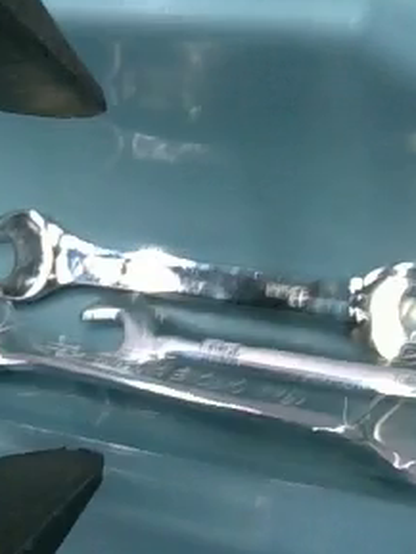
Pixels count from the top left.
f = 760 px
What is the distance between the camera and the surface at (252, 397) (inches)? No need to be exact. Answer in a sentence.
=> The surface at (252, 397) sits 9 in from the camera.
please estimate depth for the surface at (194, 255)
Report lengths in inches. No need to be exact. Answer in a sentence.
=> The depth of the surface at (194, 255) is 10 in.
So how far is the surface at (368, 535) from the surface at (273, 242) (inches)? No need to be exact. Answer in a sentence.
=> The vector from the surface at (368, 535) to the surface at (273, 242) has a length of 4 in.
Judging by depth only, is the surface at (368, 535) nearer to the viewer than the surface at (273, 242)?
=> yes
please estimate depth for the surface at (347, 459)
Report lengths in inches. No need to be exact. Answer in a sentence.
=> The distance between the lens and the surface at (347, 459) is 8 in.
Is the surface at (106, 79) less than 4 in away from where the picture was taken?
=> no
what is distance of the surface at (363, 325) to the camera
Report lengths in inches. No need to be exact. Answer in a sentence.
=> The surface at (363, 325) sits 9 in from the camera.
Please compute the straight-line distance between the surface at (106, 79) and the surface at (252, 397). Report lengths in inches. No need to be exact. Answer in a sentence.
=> In the real scene, the surface at (106, 79) and the surface at (252, 397) are separated by 4 in, point to point.
